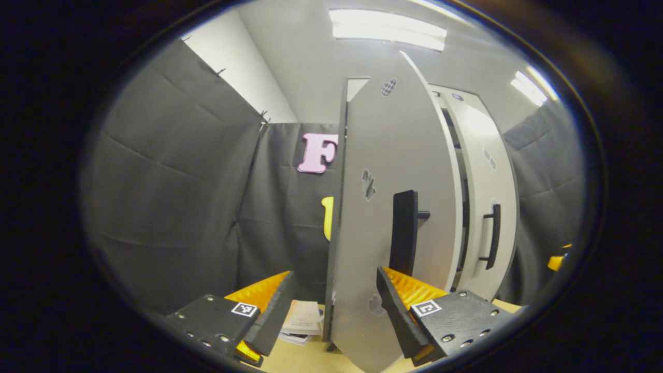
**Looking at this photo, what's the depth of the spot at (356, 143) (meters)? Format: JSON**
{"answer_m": 0.355}

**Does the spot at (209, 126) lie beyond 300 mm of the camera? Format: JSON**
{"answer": true}

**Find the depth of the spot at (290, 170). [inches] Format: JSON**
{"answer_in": 41.0}

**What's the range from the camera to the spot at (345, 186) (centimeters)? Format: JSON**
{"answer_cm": 37.2}

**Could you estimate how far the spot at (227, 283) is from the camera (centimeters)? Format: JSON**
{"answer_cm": 66.3}

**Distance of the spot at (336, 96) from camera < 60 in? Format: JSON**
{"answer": false}

